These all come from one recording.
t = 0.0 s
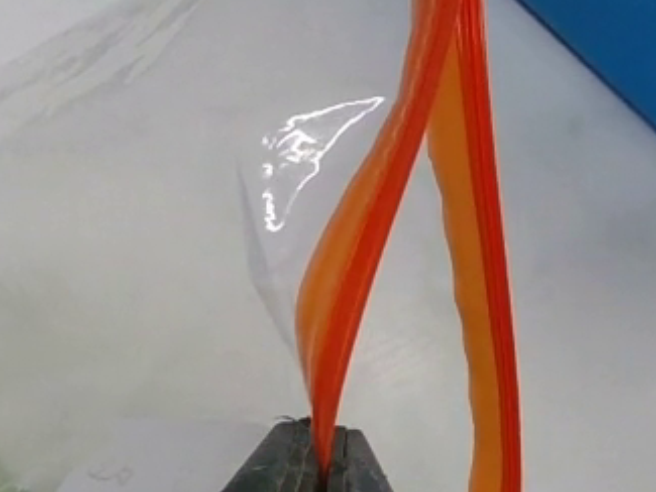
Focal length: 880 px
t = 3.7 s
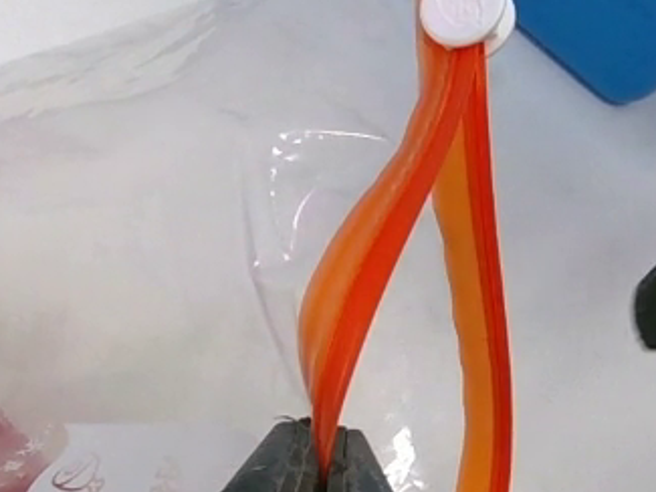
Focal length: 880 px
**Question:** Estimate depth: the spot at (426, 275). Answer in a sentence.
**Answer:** Seen from the camera, the spot at (426, 275) lies at a depth of 44.2 cm.

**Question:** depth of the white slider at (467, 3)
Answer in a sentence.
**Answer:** Measured from the camera, the white slider at (467, 3) is 14.2 cm away.

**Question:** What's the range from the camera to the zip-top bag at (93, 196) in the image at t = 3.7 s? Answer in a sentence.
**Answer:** Looking through the camera, the zip-top bag at (93, 196) in the image at t = 3.7 s is about 39.6 cm away.

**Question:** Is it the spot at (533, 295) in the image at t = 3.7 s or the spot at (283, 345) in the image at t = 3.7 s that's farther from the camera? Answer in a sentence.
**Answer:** Ranking the spot at (533, 295) in the image at t = 3.7 s and the spot at (283, 345) in the image at t = 3.7 s by depth, the farther comes out as the spot at (533, 295) in the image at t = 3.7 s.

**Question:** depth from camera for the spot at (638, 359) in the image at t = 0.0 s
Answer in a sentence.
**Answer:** The spot at (638, 359) in the image at t = 0.0 s appears at a camera distance of 47.1 cm.

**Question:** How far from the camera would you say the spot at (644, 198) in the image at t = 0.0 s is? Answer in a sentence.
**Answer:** The camera sees the spot at (644, 198) in the image at t = 0.0 s at a depth of 53.0 cm.

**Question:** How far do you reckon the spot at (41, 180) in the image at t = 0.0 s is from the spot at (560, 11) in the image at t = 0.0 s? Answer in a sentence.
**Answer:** The Euclidean distance from the spot at (41, 180) in the image at t = 0.0 s to the spot at (560, 11) in the image at t = 0.0 s measures 32.7 cm.

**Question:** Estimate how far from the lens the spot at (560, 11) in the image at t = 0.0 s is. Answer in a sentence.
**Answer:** From the look of it, the spot at (560, 11) in the image at t = 0.0 s is 54.6 cm from the camera.

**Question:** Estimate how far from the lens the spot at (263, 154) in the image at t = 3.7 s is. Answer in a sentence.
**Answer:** Along the camera's viewing axis, the spot at (263, 154) in the image at t = 3.7 s is 44.1 cm out.

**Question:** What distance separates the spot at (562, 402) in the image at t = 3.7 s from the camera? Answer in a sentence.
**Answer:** From the lens, the spot at (562, 402) in the image at t = 3.7 s is about 44.0 cm away.

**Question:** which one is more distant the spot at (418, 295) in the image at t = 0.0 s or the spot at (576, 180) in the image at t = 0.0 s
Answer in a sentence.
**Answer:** Of the spot at (418, 295) in the image at t = 0.0 s and the spot at (576, 180) in the image at t = 0.0 s, the more remote from the camera is the spot at (576, 180) in the image at t = 0.0 s.

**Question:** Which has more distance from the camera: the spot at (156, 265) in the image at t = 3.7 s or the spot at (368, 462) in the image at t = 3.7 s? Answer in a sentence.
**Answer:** In terms of distance to the camera, between the spot at (368, 462) in the image at t = 3.7 s and the spot at (156, 265) in the image at t = 3.7 s the larger belongs to the spot at (156, 265) in the image at t = 3.7 s.

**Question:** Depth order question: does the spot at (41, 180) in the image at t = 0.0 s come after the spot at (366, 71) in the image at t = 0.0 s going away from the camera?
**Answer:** No

